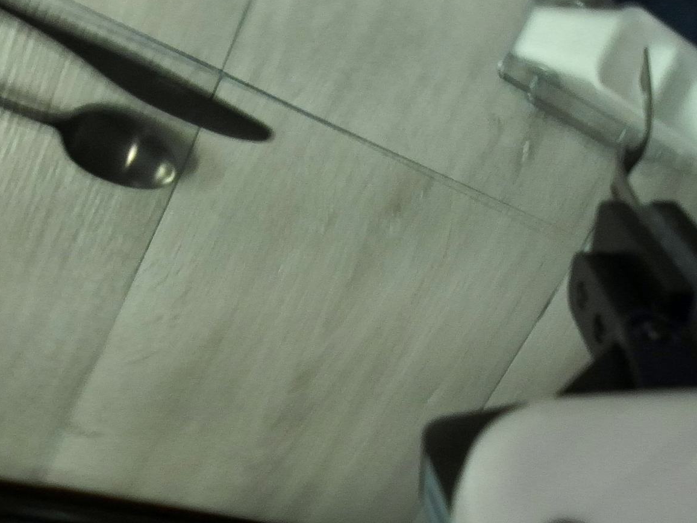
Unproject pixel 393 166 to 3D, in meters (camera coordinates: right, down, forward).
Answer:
(0.031, -0.064, 0.437)

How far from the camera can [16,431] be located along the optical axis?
441 mm

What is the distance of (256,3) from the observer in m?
0.37

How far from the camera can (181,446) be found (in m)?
0.48

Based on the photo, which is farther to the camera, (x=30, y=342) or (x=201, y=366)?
(x=201, y=366)

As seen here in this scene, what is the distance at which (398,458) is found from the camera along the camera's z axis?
1.806ft

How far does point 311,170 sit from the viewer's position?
1.387 feet

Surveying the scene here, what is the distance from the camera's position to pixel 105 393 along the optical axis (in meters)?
0.45

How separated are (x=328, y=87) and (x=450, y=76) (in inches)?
3.26

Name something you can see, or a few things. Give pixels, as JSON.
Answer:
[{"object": "fork", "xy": [630, 152]}]

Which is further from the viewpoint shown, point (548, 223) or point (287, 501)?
point (287, 501)

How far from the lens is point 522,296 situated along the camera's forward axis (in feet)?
1.69

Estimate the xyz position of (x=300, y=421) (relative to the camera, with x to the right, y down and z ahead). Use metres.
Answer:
(-0.037, 0.123, 0.505)

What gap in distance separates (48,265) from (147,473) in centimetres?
17.7

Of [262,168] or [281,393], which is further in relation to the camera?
[281,393]

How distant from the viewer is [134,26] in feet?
1.18

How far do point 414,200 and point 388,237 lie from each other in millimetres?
32

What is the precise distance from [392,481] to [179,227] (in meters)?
0.29
